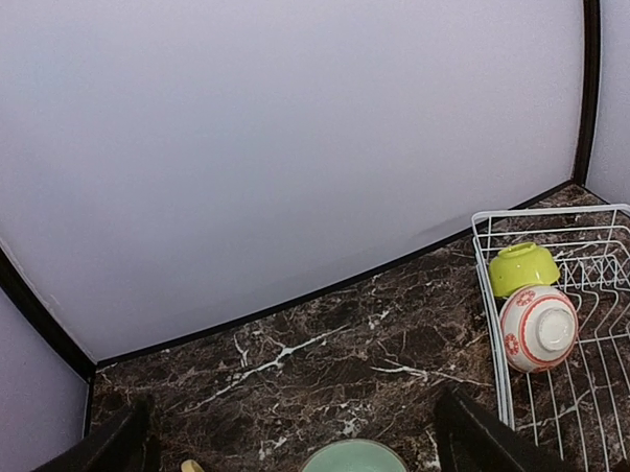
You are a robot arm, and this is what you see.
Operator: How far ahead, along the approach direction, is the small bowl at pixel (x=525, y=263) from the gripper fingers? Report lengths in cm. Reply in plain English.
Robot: Only counting the approach direction, the small bowl at pixel (x=525, y=263) is forward of the fingertip plane by 28.4 cm.
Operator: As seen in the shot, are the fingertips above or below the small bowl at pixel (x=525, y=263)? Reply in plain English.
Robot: In the shot, the fingertips are below the small bowl at pixel (x=525, y=263).
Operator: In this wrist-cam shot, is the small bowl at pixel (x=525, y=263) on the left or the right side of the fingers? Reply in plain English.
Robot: To grasp the small bowl at pixel (x=525, y=263), the jaws have to slide right.
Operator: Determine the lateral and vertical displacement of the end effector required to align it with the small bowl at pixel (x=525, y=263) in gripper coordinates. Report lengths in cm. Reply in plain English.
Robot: To center the small bowl at pixel (x=525, y=263) on the tool axis, the gripper moves 30.5 cm right and 12.4 cm down.
